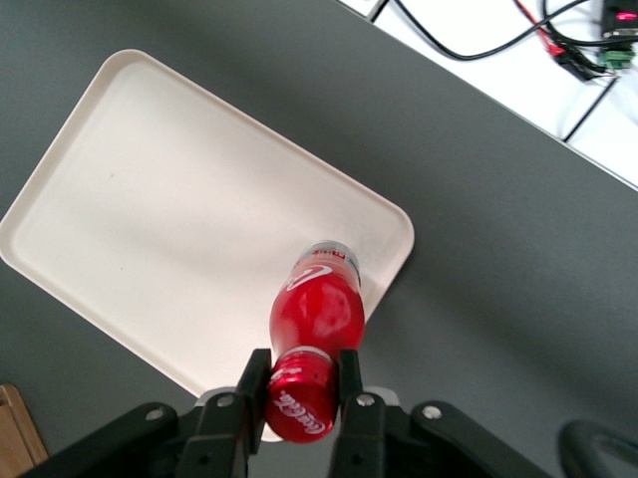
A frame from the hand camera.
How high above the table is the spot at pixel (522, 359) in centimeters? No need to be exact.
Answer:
0
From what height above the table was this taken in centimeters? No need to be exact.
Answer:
39
